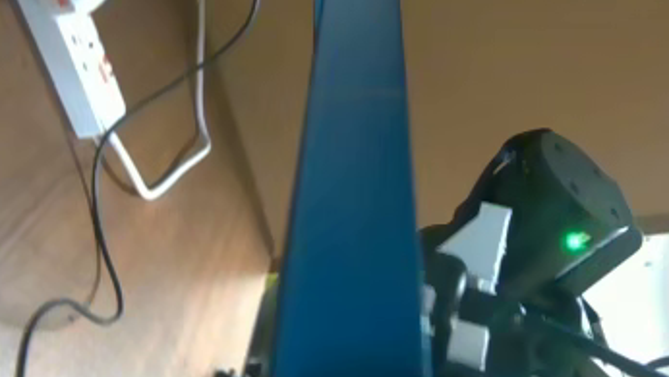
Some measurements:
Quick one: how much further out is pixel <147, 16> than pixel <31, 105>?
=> Around 23.3cm
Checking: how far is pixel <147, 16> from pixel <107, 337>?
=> Around 36.8cm
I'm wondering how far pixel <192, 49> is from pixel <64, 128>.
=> Around 34.3cm
